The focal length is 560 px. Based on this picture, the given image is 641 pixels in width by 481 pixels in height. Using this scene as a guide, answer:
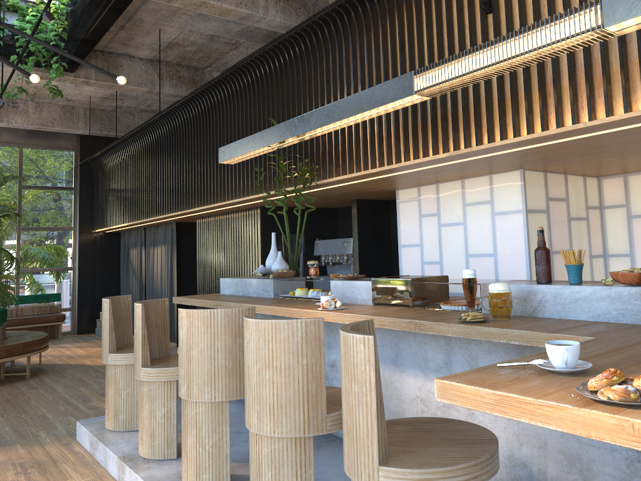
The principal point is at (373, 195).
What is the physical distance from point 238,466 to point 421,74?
2579 mm

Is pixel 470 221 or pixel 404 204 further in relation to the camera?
pixel 404 204

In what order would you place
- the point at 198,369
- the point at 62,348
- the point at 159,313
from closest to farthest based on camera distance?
the point at 198,369 → the point at 159,313 → the point at 62,348

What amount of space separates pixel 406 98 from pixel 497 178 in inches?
68.8

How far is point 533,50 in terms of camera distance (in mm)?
2691

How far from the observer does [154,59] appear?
27.8 feet

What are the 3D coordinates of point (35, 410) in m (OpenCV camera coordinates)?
(-3.26, 2.07, 5.37)

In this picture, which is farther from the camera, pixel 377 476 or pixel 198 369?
pixel 198 369

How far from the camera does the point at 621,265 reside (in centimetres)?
523

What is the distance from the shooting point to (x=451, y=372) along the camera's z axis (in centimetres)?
302

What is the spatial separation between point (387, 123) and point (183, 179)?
4333 mm

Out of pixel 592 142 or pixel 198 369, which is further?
pixel 592 142

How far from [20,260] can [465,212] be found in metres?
9.57

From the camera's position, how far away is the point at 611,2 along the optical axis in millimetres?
2392

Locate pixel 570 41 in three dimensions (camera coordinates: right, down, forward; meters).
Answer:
(0.91, -0.72, 2.58)

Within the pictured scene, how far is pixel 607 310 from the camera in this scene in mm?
2359

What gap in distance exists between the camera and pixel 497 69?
115 inches

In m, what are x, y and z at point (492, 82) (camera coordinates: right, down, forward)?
(0.79, -0.75, 3.70)

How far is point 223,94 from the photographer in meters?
6.73

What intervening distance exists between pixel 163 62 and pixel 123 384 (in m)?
5.82

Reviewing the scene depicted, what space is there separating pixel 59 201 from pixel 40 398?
6429mm

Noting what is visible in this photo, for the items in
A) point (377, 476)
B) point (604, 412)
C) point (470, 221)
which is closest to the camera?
point (604, 412)

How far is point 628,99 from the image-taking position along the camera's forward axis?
2.95 m
